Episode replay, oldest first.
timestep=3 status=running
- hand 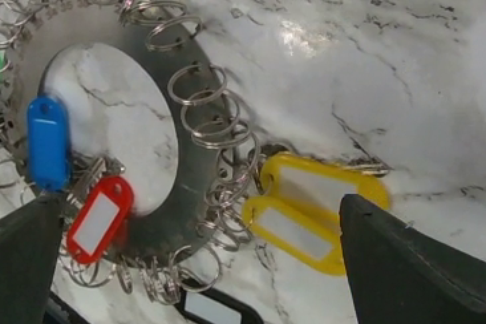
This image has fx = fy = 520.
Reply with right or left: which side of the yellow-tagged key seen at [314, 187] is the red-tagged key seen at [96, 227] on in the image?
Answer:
left
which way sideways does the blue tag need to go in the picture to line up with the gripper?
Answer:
right
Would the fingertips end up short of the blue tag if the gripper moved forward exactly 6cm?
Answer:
yes
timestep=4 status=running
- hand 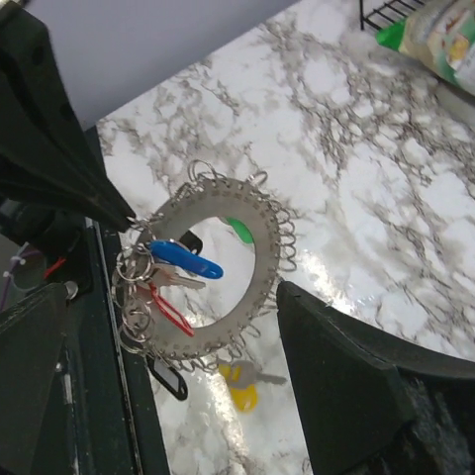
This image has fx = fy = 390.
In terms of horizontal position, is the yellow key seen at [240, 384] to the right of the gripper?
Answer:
yes
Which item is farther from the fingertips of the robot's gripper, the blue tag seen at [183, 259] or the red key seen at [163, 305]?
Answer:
the red key
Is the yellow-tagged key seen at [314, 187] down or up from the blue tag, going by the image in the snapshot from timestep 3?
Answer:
down
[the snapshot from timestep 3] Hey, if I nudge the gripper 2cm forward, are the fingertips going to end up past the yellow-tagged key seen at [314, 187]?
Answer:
no
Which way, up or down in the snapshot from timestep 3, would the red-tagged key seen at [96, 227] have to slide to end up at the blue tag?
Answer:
up
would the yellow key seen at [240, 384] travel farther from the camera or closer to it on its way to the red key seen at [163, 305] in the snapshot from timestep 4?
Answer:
closer
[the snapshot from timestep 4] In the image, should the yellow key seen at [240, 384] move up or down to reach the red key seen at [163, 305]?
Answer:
up
